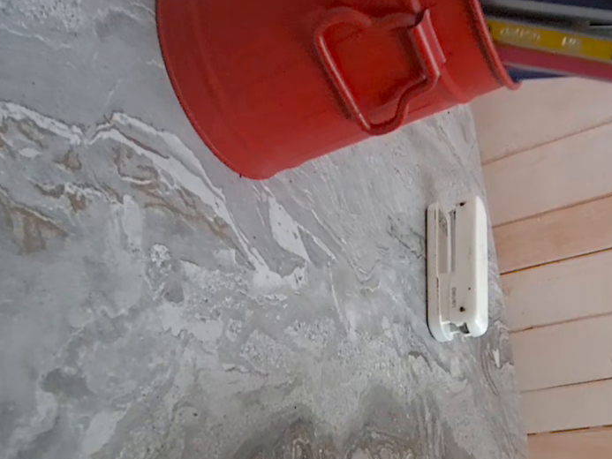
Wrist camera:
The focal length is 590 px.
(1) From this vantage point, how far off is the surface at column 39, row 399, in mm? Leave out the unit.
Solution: 160
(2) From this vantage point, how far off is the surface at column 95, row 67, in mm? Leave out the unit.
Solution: 213
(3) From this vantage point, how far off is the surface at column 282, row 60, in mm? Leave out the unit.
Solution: 222
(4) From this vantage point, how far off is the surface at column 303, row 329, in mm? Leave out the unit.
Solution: 282
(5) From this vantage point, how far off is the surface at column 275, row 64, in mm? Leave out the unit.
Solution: 224
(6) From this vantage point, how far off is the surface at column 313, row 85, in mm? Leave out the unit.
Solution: 223
